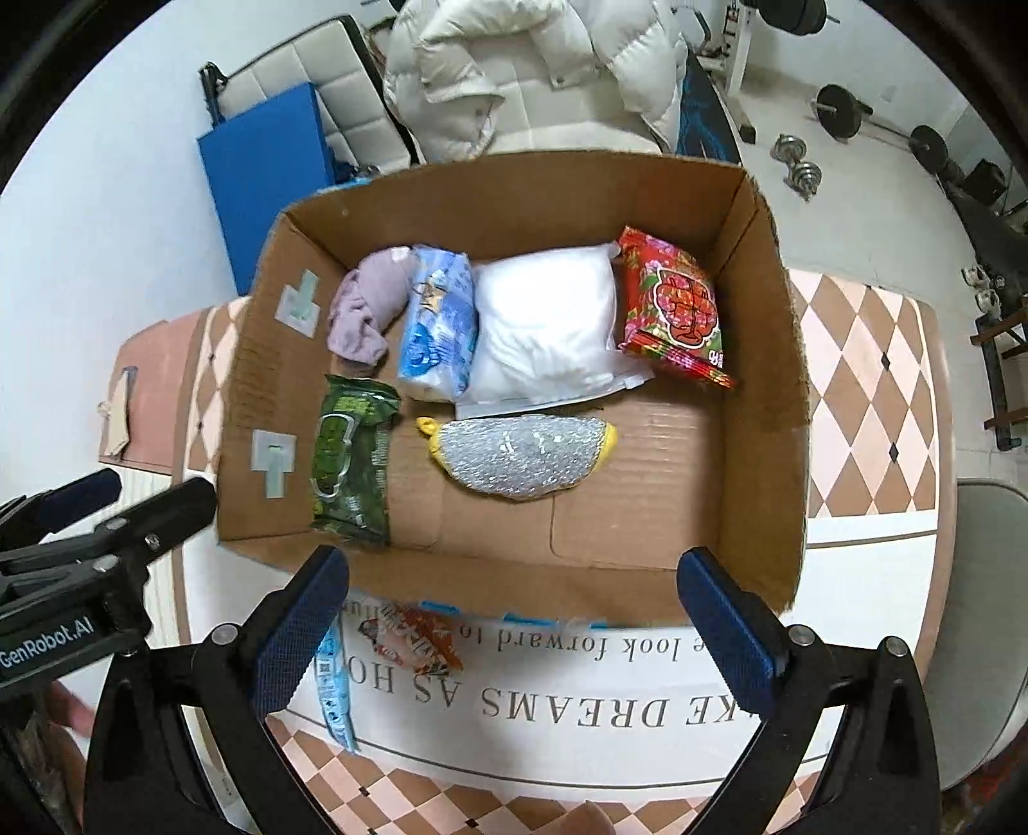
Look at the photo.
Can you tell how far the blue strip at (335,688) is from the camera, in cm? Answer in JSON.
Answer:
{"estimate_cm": 26.6}
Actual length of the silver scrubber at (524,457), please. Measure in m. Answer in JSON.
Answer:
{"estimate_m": 0.109}
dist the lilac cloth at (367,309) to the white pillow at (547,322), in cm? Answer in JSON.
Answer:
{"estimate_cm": 13.6}
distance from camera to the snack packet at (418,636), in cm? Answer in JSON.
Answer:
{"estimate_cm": 22.1}
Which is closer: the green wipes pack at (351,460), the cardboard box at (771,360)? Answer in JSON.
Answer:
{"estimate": "cardboard box"}
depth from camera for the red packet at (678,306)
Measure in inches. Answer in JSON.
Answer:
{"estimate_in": 8.5}
